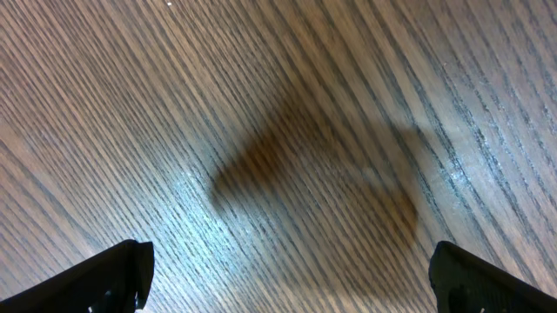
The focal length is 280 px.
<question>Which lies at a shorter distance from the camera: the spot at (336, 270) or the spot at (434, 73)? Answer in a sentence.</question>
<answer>In the comparison between the spot at (336, 270) and the spot at (434, 73), the closer to the camera is the spot at (434, 73).</answer>
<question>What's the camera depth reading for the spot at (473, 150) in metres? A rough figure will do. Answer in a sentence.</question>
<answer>The distance from the camera to the spot at (473, 150) is 0.10 meters.</answer>
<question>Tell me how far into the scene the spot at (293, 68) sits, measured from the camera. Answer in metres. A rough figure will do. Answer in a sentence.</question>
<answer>The spot at (293, 68) has a depth from the camera of 0.10 meters.</answer>
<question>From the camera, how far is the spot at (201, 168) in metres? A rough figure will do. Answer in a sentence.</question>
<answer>The depth of the spot at (201, 168) is 0.12 meters.</answer>
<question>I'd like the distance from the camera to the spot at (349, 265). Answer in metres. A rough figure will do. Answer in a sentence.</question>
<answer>From the lens, the spot at (349, 265) is about 0.12 meters away.</answer>
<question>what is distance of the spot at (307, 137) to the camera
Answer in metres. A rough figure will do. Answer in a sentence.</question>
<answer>Looking through the camera, the spot at (307, 137) is about 0.11 meters away.</answer>
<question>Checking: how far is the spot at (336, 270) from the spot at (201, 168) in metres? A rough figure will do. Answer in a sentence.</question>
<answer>The segment joining the spot at (336, 270) and the spot at (201, 168) has a length of 0.07 meters.</answer>
